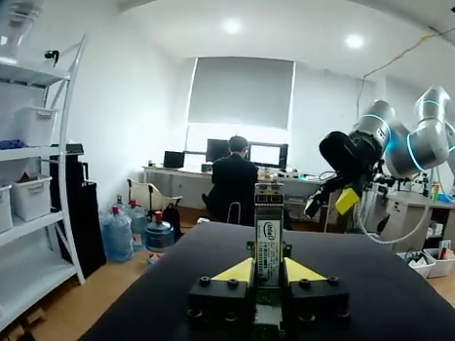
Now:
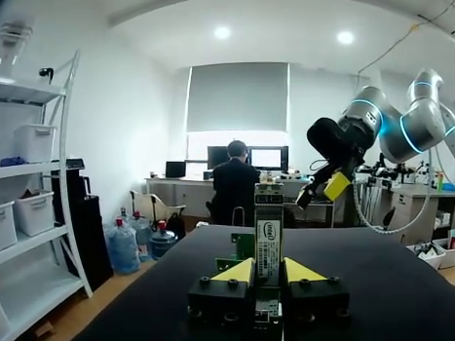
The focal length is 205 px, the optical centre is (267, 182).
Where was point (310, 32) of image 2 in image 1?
[319, 33]
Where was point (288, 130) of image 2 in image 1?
[290, 128]
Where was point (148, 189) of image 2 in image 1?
[145, 178]
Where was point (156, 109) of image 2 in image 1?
[158, 98]
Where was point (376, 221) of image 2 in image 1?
[370, 226]
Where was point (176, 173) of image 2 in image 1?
[174, 164]
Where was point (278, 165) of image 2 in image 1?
[276, 162]
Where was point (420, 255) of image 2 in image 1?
[410, 263]
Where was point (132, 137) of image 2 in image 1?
[133, 125]
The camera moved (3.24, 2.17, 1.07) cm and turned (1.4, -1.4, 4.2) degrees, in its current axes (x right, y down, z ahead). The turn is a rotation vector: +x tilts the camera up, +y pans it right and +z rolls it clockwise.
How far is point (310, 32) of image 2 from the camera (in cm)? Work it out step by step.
In image 1: (319, 33)
Lens distortion: too large to triangulate
Depth ≈ 198.3 cm
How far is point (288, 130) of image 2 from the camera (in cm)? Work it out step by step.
In image 1: (290, 128)
Lens distortion: small
Without the rotation = (290, 128) rotated by (-1.4, 1.4, -4.2) degrees = (291, 131)
Shift in x = 291 - 288 = 3 px, too small to triangulate
Depth ≈ 299.0 cm
